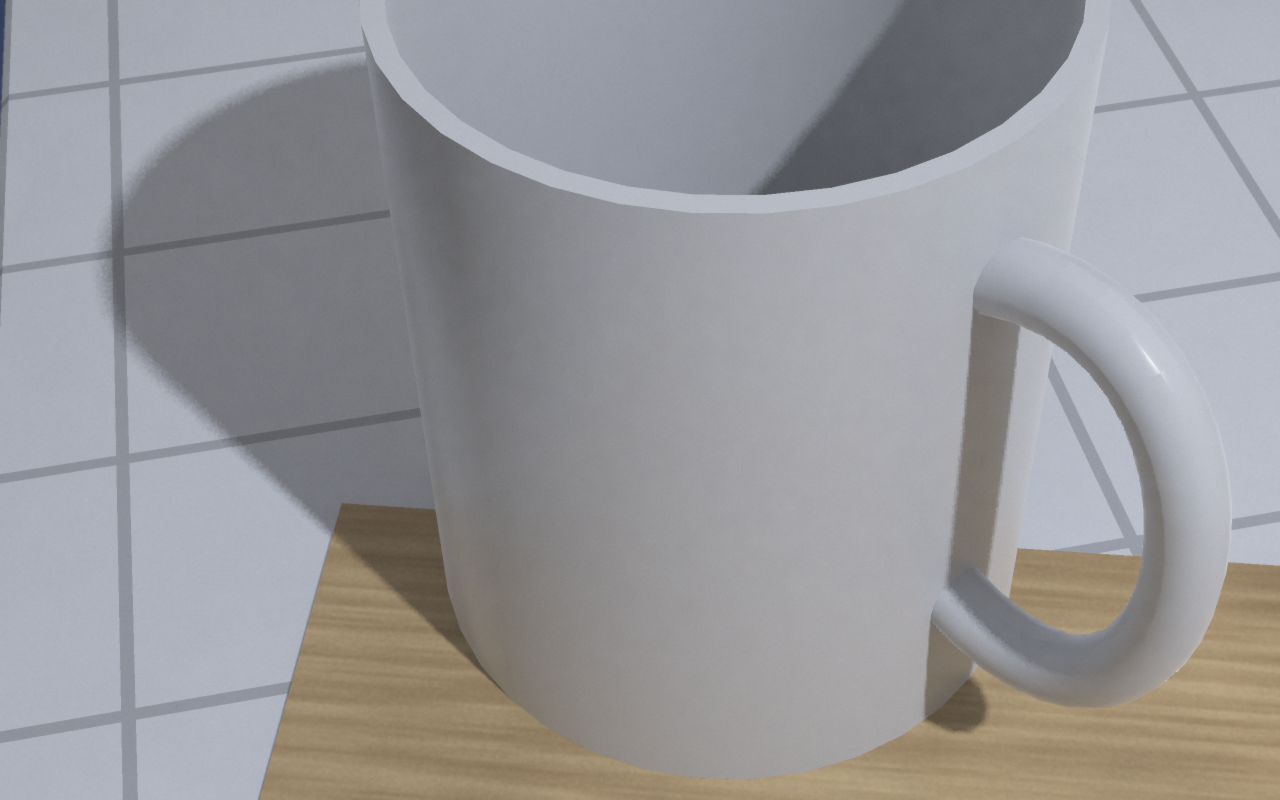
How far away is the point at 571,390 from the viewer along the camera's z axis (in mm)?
240

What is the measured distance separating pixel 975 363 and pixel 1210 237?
14.6 cm

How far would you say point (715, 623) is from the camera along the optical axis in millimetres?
266

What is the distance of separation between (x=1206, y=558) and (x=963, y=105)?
0.289ft

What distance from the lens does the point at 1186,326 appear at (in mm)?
357

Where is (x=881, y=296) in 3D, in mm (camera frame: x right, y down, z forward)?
(27, -12, 226)

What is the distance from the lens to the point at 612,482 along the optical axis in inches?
9.84

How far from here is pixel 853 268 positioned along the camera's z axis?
0.222 m

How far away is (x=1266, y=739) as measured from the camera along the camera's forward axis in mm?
296

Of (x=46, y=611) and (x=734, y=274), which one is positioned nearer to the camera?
(x=734, y=274)

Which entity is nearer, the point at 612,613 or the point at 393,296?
the point at 612,613

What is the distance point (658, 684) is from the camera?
27.8cm

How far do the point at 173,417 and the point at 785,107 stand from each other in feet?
0.393

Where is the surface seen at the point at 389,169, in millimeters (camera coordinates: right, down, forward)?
(-31, -29, 248)

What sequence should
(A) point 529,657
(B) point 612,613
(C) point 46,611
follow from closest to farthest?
(B) point 612,613 → (A) point 529,657 → (C) point 46,611

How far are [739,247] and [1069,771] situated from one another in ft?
0.380

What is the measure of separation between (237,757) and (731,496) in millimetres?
97

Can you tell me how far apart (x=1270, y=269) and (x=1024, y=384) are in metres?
0.125

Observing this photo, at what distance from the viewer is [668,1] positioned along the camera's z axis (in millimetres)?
299

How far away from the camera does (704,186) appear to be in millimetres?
327

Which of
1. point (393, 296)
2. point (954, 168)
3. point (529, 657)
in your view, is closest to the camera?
point (954, 168)

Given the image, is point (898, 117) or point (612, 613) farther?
point (898, 117)

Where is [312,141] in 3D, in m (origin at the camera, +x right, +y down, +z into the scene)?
(-0.065, -0.052, 0.399)
